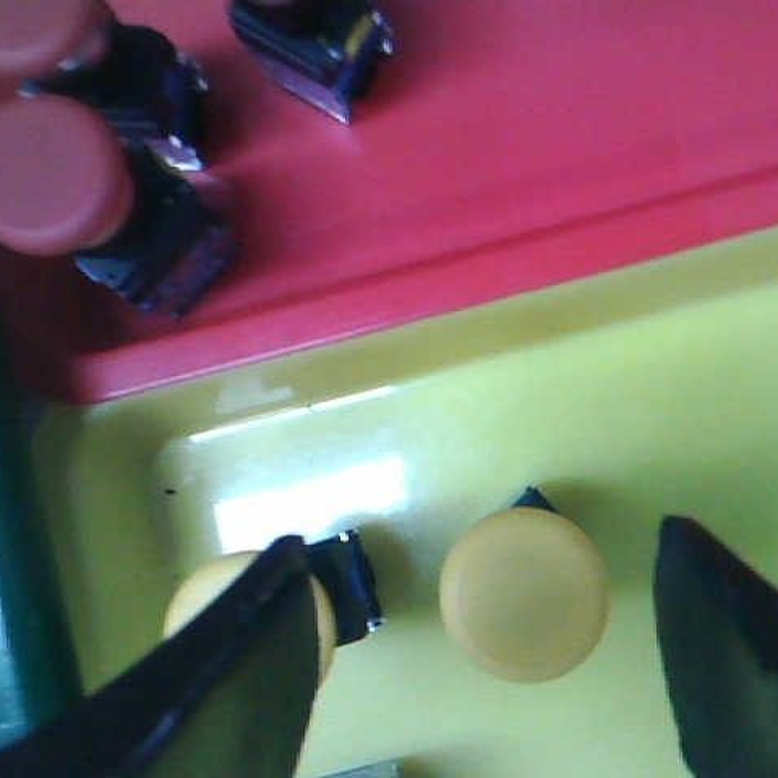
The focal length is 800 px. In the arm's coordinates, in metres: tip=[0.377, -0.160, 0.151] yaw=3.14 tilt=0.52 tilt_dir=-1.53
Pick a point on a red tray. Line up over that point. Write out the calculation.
Red tray: pixel (540, 141)
Going straight down, the gripper lands at: (502, 560)
Error right in the image: about 0.015 m
Error up in the image: about 0.128 m
Image right, in the arm's axes = (cos(yaw), sin(yaw)) = (cos(3.14), sin(3.14)) = (-1.000, 0.002)
Image up, in the arm's axes = (-sin(yaw), cos(yaw)) = (-0.002, -1.000)
Move = error right * image right + error up * image up = 0.015 * (-1.000, 0.002) + 0.128 * (-0.002, -1.000) = (-0.015, -0.128) m
Target = tip + move = (0.377, -0.160) + (-0.015, -0.128) = (0.362, -0.288) m
Length of the move = sqrt((-0.015)^2 + (-0.128)^2) = 0.129 m
Already lined up (within 0.02 m)? 0.129 >= 0.02, so no
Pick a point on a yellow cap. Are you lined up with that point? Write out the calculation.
Yellow cap: pixel (522, 592)
Going straight down, the gripper lands at: (502, 560)
Error right in the image: about 0.004 m
Error up in the image: about -0.007 m
Image right, in the arm's axes = (cos(yaw), sin(yaw)) = (cos(3.14), sin(3.14)) = (-1.000, 0.002)
Image up, in the arm's axes = (-sin(yaw), cos(yaw)) = (-0.002, -1.000)
Move = error right * image right + error up * image up = 0.004 * (-1.000, 0.002) + (-0.007) * (-0.002, -1.000) = (-0.004, 0.007) m
Target = tip + move = (0.377, -0.160) + (-0.004, 0.007) = (0.373, -0.153) m
Length of the move = sqrt((-0.004)^2 + 0.007^2) = 0.008 m
Lined up (within 0.02 m)? 0.008 < 0.02, so yes
